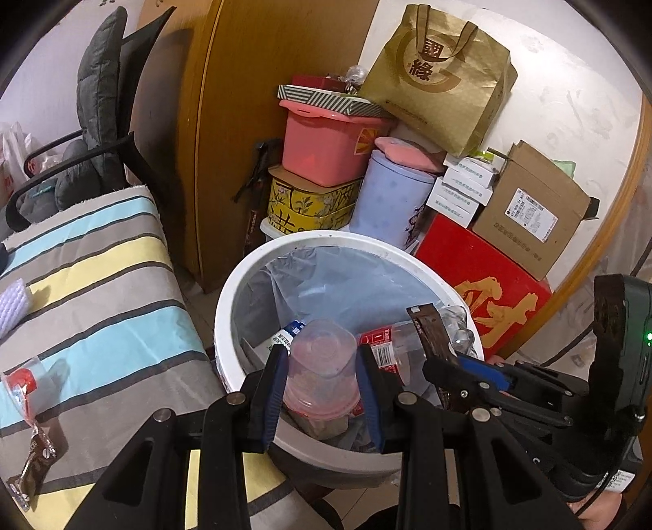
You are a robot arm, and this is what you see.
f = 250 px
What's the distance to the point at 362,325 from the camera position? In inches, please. 12.4 inches.
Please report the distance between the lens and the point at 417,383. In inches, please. 7.4 inches.
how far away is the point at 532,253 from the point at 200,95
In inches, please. 32.5 inches.
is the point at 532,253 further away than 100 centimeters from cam No.
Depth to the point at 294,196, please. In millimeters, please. 623 millimeters.
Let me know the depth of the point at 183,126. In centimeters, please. 41.1 centimeters.
